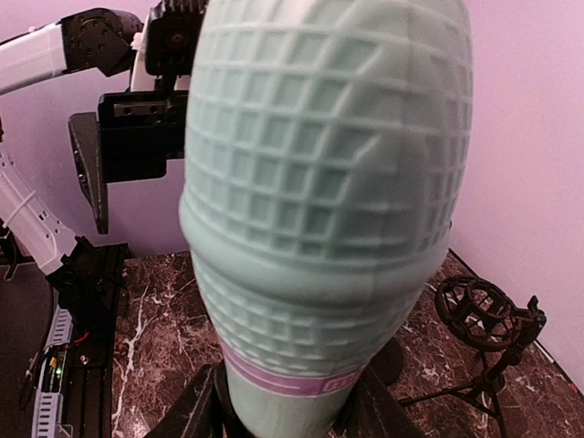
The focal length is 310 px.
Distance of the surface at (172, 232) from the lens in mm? 654 mm.
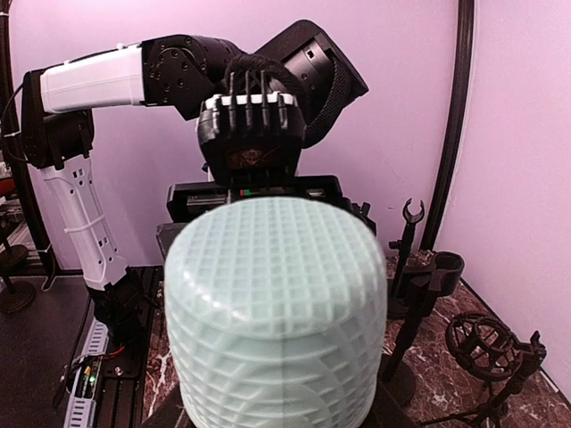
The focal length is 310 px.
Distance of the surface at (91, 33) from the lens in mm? 441 mm.
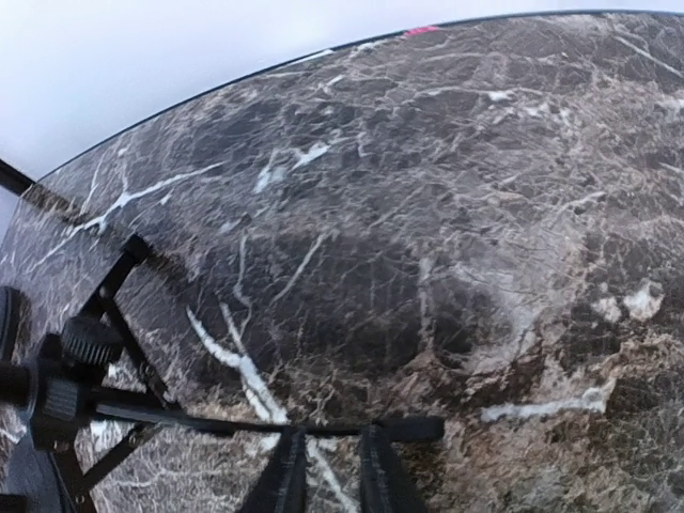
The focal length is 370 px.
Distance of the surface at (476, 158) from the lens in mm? 141 mm.
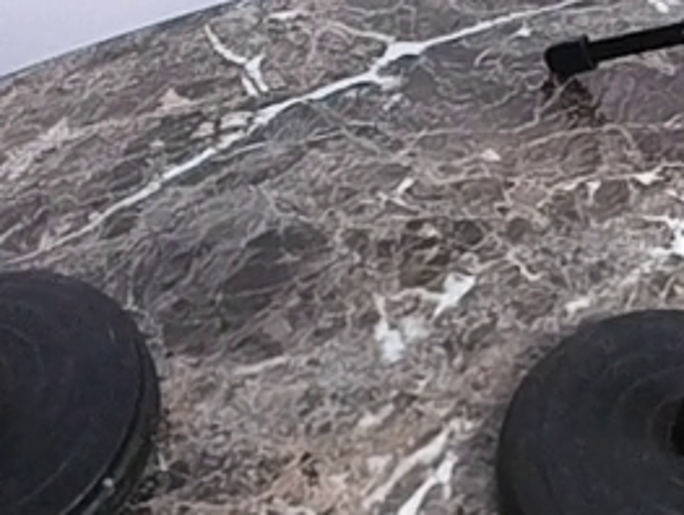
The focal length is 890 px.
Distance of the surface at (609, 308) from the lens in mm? 284 mm.
